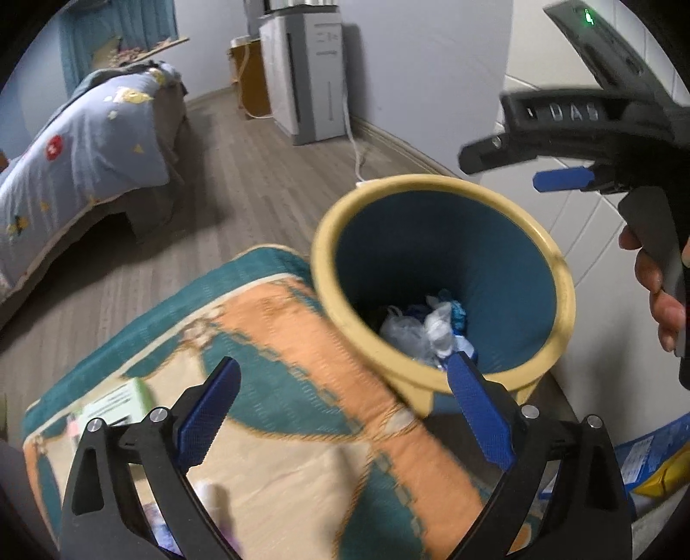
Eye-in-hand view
Answer this for the image: the point at x=272, y=486 closer to the camera than the point at x=243, y=216?
a: Yes
b: No
a: Yes
Between the point at x=361, y=247 and the point at x=481, y=127, which is further from where the shot was taken?
a: the point at x=481, y=127
b: the point at x=361, y=247
a: the point at x=481, y=127
How much is the distance from the point at x=242, y=147 to the point at x=272, y=486?
a: 122.8 centimeters
b: 59.5 centimeters
a: 122.8 centimeters
Next, the distance between the point at x=481, y=127 and the point at x=361, y=247.
a: 70.7 centimeters
b: 49.7 centimeters
c: 100.4 centimeters
b: 49.7 centimeters
